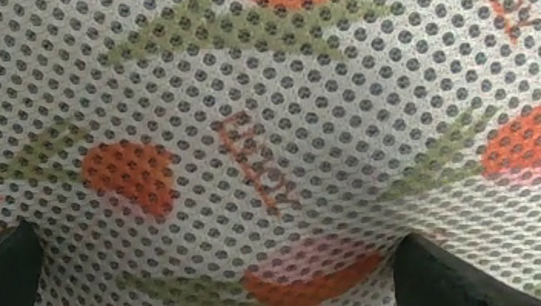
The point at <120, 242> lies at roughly 128 mm from the camera.
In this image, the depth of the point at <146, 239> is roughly 127 mm.
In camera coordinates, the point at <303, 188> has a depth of 128 mm.
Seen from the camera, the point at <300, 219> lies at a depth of 130 mm.
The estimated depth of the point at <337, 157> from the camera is 126 mm.
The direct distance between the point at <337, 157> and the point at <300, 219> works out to 14 mm.
